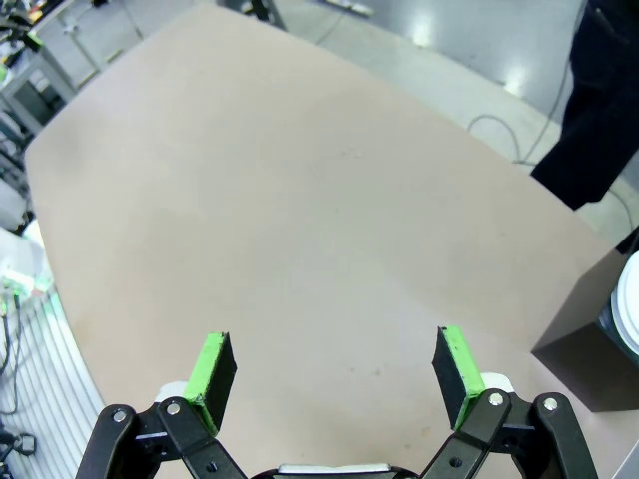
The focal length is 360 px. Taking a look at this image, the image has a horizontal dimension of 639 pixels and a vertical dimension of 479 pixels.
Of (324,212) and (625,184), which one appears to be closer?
(324,212)

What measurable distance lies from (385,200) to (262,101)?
0.269m

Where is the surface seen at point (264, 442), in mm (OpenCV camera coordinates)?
(-59, 205, 345)

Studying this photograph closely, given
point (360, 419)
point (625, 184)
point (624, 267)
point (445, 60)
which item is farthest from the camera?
point (445, 60)

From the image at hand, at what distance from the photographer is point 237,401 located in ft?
1.206

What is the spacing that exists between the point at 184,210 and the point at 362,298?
276mm

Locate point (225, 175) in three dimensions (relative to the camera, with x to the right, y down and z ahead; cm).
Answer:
(-13.3, -10.3, 49.5)

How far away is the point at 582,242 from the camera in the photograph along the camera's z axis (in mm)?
362

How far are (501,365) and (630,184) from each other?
1.532m

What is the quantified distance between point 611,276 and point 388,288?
9.04 inches

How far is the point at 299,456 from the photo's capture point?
33.3cm

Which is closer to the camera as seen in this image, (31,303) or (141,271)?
(141,271)

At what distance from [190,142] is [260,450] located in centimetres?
45.3

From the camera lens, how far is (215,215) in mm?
470

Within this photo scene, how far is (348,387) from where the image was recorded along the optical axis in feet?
1.162

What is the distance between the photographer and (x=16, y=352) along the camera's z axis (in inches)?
24.15

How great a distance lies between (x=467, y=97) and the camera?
1529 mm

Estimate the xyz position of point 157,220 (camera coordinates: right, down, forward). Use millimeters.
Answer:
(-233, -40, 488)

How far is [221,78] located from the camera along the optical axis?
593 mm

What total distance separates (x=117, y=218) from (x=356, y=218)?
0.368m

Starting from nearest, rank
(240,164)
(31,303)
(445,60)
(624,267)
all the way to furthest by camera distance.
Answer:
(624,267) < (240,164) < (31,303) < (445,60)

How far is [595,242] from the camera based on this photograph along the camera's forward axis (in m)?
0.358

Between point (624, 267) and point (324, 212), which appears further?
point (324, 212)
